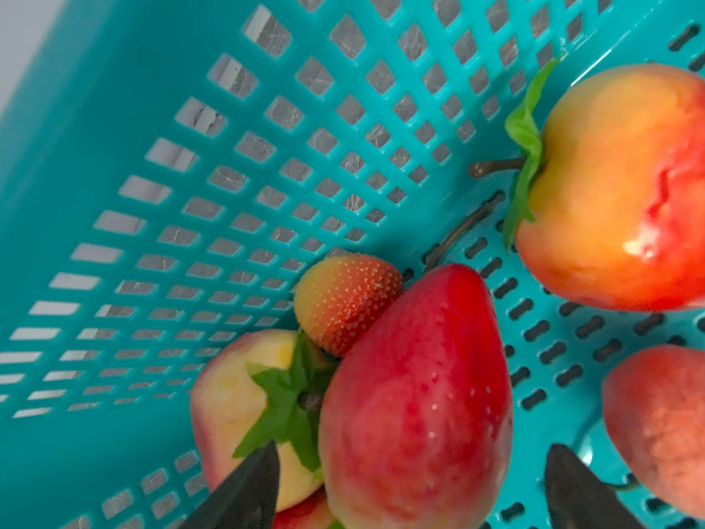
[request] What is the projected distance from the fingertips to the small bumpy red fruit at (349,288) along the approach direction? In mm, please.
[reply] 46 millimeters
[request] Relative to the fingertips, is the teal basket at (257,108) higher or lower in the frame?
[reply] higher
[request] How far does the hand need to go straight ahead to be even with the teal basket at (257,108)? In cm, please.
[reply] 2.3 centimeters
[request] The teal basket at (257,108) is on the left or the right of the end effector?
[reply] left
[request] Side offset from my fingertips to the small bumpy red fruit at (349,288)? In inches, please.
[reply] 0.7 inches to the left
